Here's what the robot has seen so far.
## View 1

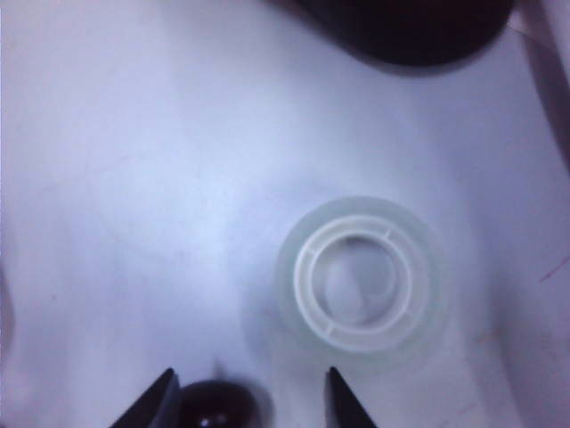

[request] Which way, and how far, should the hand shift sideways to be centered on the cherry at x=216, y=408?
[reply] 1.1 cm left.
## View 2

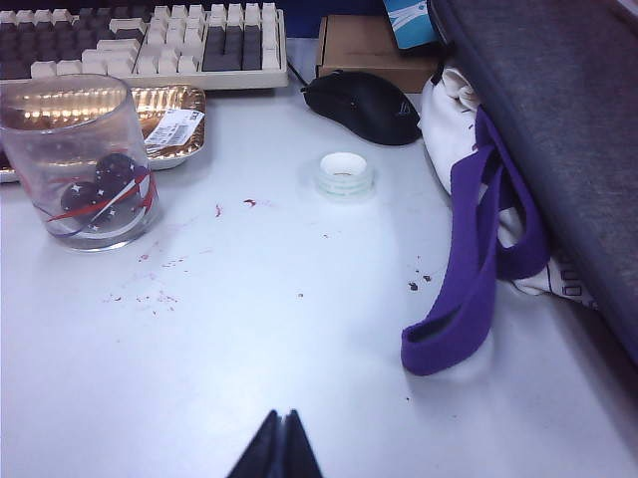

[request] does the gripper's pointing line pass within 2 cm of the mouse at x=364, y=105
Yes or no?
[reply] No.
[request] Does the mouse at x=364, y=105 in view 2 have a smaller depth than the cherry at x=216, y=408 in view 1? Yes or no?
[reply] No.
